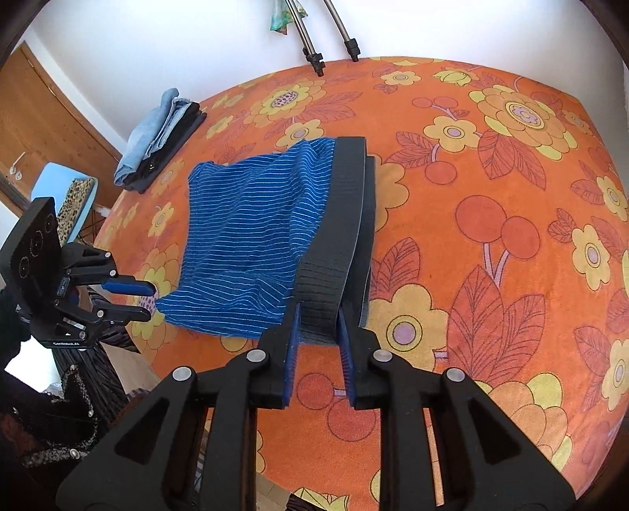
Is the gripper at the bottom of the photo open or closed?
The gripper is partly open, with a narrow gap between its two fingertips.
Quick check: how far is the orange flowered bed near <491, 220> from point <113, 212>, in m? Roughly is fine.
0.86m
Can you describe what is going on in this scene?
A black gripper with blue-edged fingertips reaches over a rounded surface covered in an orange floral cloth, towards a folded piece of blue striped clothing with a dark band. A small stack of folded clothes sits near the far left edge, and a second gripper is visible on the left. A wooden door and a light blue chair are in the background.
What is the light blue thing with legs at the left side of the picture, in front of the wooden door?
A chair
